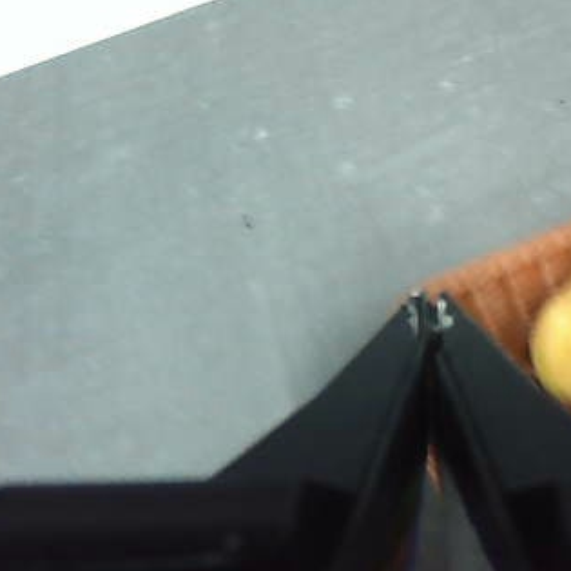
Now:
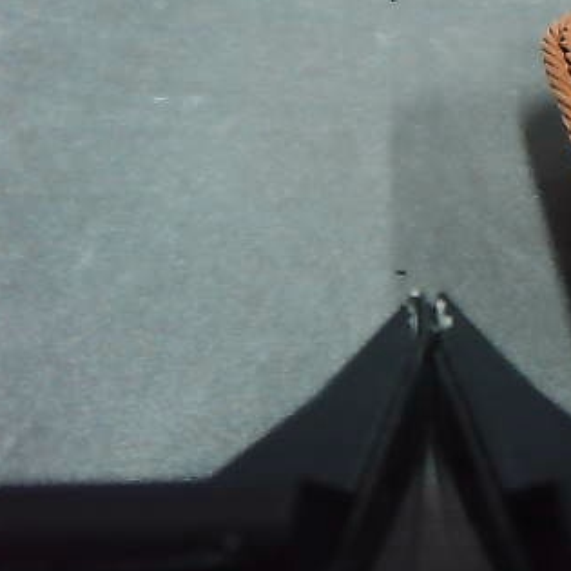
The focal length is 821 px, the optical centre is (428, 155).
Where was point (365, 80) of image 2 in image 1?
[257, 353]
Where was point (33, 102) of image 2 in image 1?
out of view
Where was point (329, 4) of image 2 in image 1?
[196, 257]
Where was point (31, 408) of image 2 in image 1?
out of view
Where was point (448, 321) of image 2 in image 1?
on the gripper
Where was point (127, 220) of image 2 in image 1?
out of view
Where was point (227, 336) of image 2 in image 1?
out of view
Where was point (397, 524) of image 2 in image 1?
on the gripper
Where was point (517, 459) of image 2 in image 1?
on the gripper
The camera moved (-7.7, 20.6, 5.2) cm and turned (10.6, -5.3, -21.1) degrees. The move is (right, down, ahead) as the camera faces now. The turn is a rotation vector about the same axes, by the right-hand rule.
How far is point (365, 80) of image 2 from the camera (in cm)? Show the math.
In image 1: (257, 353)
Lens distortion: small
With the camera's turn undone = (257, 353) rotated by (-10.6, 5.3, 21.1) degrees = (236, 448)
Shift in y = 448 - 80 = 368 px
Pixels from centre = 448 - 155 = 293 px
Depth = (focal length * move down - pixels from centre * move ahead) / shift = (821 * 20.6 - 293 * 5.2) / 368 = (16912.6 - 1523.6) / 368 = 15389 / 368 = 41.8 cm
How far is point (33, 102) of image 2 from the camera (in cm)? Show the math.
In image 1: out of view, so can't triangulate
Estimated depth: about 38.3 cm
